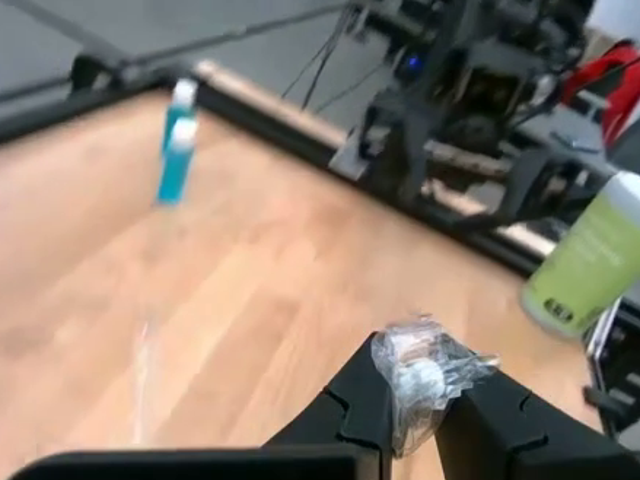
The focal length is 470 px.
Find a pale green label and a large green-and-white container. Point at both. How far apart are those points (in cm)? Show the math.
Pale green label: pixel (607, 250), depth ≈ 58.1 cm
Large green-and-white container: pixel (633, 221), depth ≈ 55.5 cm
Difference in the image plane ≈ 3.8 cm
Depth difference = 58.1 - 55.5 = 2.6 cm
Total distance = √(difference in the image plane² + depth difference²) = √(3.8² + 2.6²) = 4.6 cm
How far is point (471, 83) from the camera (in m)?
0.377
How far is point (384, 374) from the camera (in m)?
0.083
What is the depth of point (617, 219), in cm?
56.7
